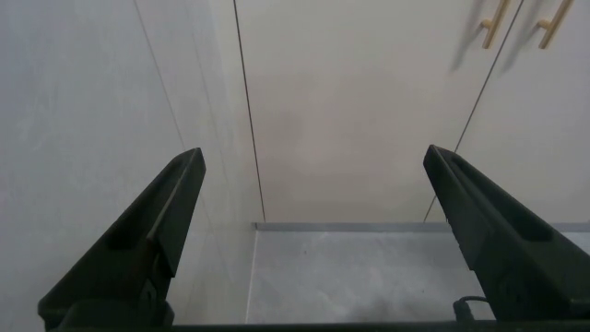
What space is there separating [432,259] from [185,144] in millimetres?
738

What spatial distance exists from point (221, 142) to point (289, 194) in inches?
10.67

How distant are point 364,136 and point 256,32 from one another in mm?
270

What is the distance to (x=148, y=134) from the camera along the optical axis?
24.0 centimetres

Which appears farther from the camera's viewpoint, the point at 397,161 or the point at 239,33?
the point at 397,161

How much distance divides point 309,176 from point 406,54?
1.000ft

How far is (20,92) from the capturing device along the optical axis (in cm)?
13.0

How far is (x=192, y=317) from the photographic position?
355 millimetres

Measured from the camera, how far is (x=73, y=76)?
0.16m

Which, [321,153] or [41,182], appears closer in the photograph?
[41,182]

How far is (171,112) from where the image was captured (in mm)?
279

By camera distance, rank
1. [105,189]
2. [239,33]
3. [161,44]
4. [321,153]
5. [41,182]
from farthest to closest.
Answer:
[321,153]
[239,33]
[161,44]
[105,189]
[41,182]

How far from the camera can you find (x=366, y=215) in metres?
0.75

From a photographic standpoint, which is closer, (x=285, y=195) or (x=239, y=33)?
(x=239, y=33)

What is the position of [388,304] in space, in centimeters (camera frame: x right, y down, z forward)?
(22.8, 32.6, 71.8)

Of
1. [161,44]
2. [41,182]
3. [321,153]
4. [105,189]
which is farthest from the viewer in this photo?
[321,153]

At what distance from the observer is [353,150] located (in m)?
0.60

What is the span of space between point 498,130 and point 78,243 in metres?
0.66

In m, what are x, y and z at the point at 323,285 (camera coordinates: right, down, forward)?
(0.073, 0.292, 0.754)

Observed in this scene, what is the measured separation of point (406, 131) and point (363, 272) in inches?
15.85

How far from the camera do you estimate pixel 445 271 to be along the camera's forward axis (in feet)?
2.54

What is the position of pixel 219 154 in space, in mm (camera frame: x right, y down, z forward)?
(-113, -23, 457)

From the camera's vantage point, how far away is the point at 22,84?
13.1cm
